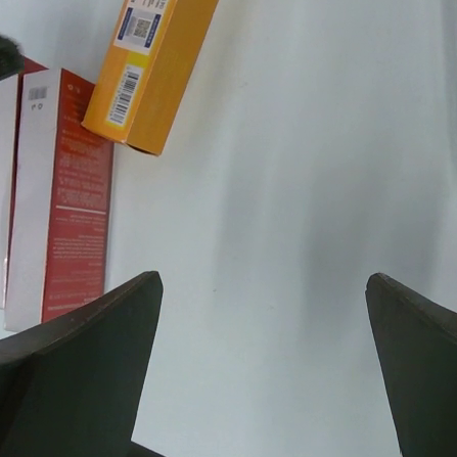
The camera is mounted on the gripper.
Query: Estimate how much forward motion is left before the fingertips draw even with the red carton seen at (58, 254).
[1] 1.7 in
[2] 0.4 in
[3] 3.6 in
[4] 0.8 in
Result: 3
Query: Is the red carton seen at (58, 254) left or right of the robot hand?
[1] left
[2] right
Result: 1
